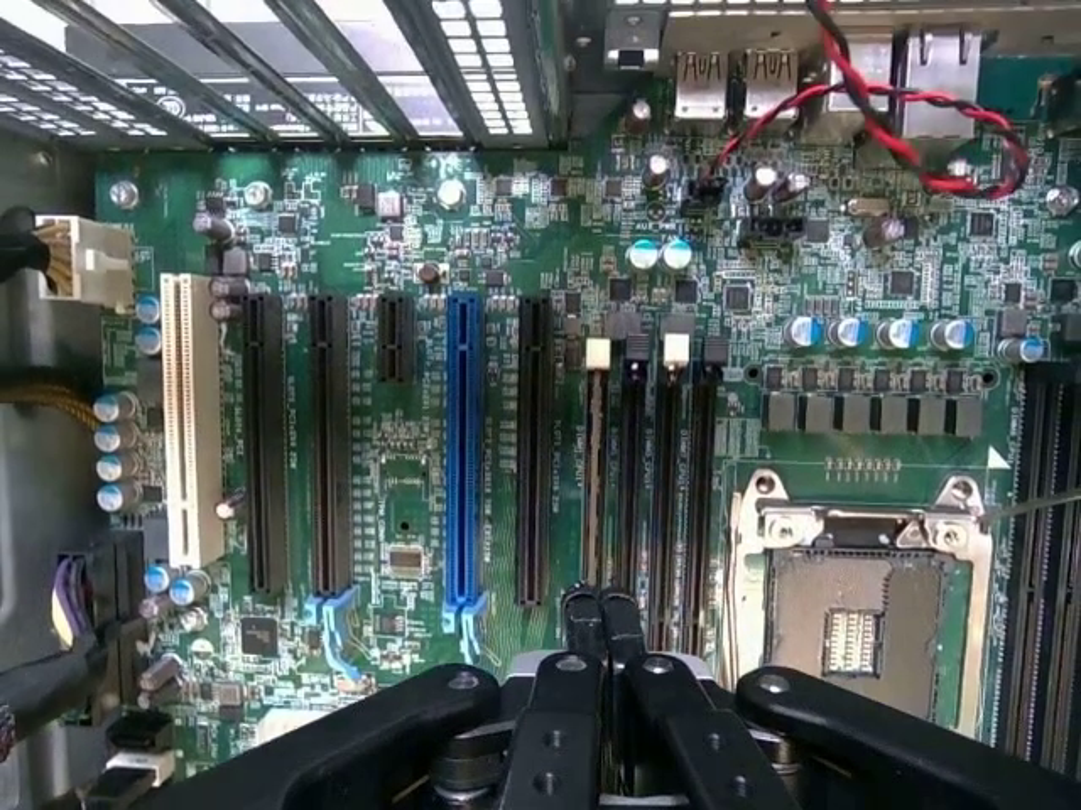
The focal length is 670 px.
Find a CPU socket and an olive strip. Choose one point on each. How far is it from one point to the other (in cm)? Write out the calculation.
CPU socket: at (855, 618), depth ≈ 19.6 cm
Olive strip: at (597, 471), depth ≈ 19.4 cm
Offset across the image ≈ 8.9 cm
Depth offset = 19.6 - 19.4 = 0.2 cm
Distance = sqrt(offset across the image^2 + depth offset^2) = sqrt(8.9^2 + 0.2^2) = 8.9 cm
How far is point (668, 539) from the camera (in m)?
0.20
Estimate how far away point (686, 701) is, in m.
0.10
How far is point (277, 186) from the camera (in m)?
0.20
